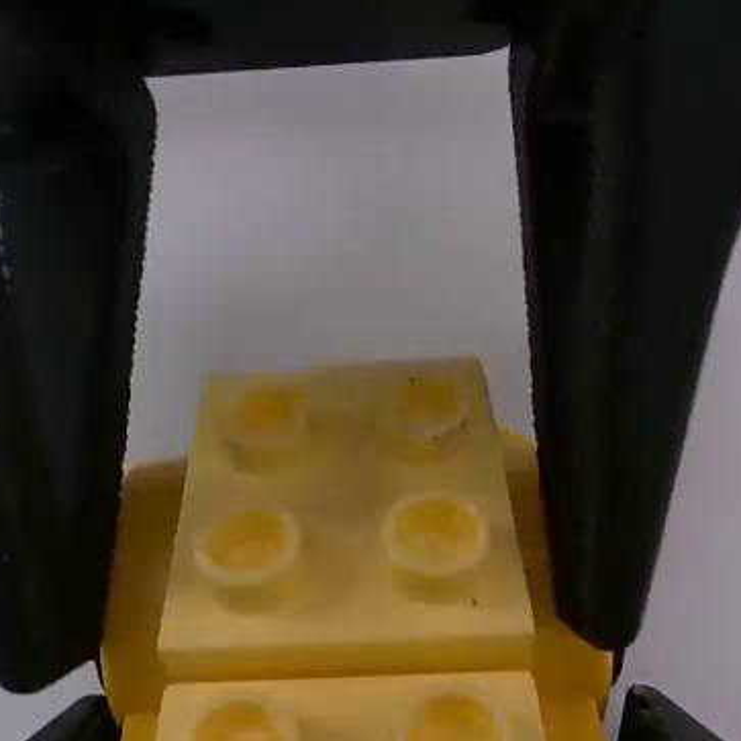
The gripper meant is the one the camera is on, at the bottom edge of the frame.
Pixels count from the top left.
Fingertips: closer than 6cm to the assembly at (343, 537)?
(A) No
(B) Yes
(B)
